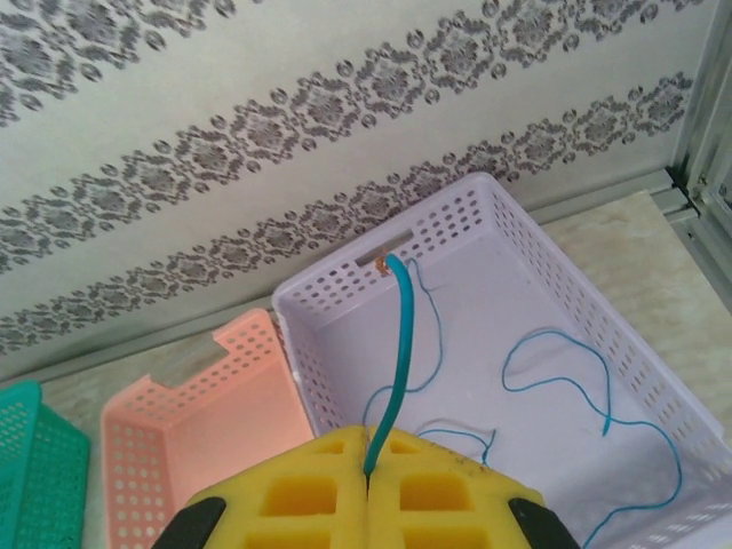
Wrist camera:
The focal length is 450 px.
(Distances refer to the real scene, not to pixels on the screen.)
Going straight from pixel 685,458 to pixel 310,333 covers 35.0 centimeters.
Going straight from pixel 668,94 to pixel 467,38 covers 21.7 centimeters.
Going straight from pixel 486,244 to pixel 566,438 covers 21.5 centimeters.
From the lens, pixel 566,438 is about 37.8 centimeters away.
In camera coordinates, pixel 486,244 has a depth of 49.8 centimeters.
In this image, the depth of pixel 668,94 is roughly 42.2 centimeters.
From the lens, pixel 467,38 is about 35.6 centimeters away.
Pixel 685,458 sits 33.2 centimeters from the camera.
